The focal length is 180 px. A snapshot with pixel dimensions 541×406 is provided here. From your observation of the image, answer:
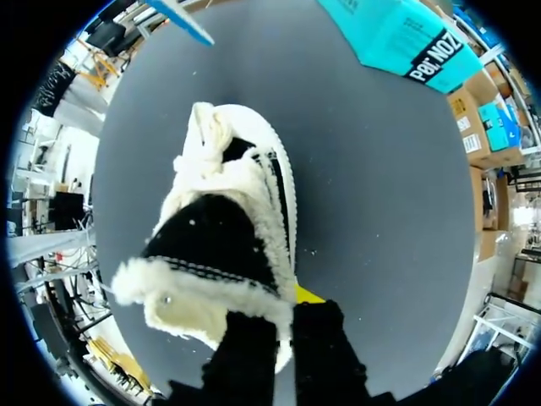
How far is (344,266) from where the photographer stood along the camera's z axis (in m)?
0.174

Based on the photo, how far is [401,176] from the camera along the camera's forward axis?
17.5 cm

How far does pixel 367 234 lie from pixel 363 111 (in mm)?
149

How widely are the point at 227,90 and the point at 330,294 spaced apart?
26.8 centimetres

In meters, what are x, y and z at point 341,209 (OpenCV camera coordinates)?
(0.060, -0.007, 0.174)

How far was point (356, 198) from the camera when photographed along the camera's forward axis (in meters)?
0.174

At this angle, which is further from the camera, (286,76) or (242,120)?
(286,76)

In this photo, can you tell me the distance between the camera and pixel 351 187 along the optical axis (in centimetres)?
17.4

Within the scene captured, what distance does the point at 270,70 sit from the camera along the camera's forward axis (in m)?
0.173

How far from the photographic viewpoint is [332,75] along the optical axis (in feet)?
0.570

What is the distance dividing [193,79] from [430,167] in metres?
0.357

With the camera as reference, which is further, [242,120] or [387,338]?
[387,338]

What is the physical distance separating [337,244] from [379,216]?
58 millimetres

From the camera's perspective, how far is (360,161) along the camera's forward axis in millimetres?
174

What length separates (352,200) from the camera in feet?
0.571

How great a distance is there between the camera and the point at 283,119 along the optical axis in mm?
173

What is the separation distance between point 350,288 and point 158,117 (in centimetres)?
32.6

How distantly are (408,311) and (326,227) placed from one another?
7.20 inches

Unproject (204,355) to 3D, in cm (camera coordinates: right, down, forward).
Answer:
(-10.8, 19.4, 17.2)

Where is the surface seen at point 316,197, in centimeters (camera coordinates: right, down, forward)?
(3.4, -1.8, 17.3)

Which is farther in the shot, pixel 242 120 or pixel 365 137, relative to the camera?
pixel 365 137
